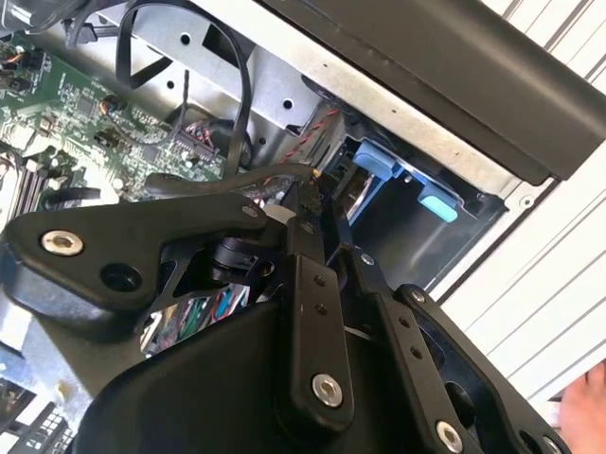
Hey, which is nearer the camera, the spot at <144, 57> or the spot at <414, 286>?
spot at <414, 286>

Hey, which is nearer the camera, the spot at <319, 102> or the spot at <101, 110>?
spot at <319, 102>

Hey, which is nearer the camera, the spot at <55, 44> or the spot at <299, 302>?
spot at <299, 302>

Would you say the spot at <419, 64> lies more than 7 centimetres from where the camera is?
Yes

